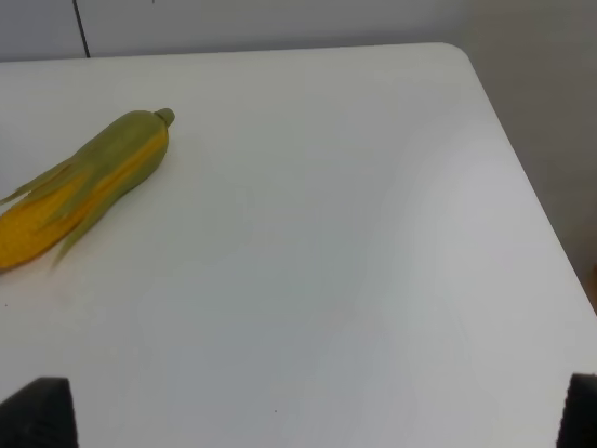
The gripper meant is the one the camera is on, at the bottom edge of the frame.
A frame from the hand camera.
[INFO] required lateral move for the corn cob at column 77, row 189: left
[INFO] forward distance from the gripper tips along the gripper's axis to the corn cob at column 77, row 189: 37.0 cm
